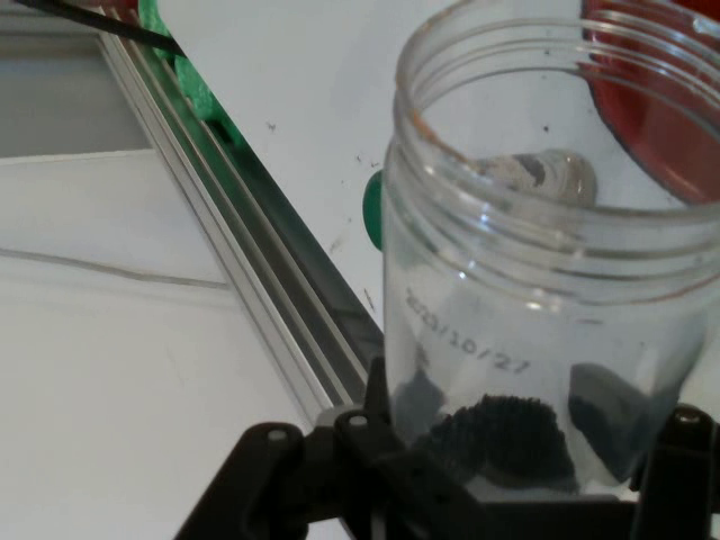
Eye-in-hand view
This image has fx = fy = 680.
Of the metal rail at column 260, row 281 and the spot at column 298, row 478, nearest the camera position is the spot at column 298, row 478.
Of the spot at column 141, row 437 and the spot at column 42, row 147, nearest the camera position is the spot at column 141, row 437.
Of the spot at column 14, row 46 and the spot at column 304, row 442, nearest the camera position is the spot at column 304, row 442.
Of the spot at column 56, row 43 and the spot at column 293, row 230, nearest the camera position is the spot at column 293, row 230.
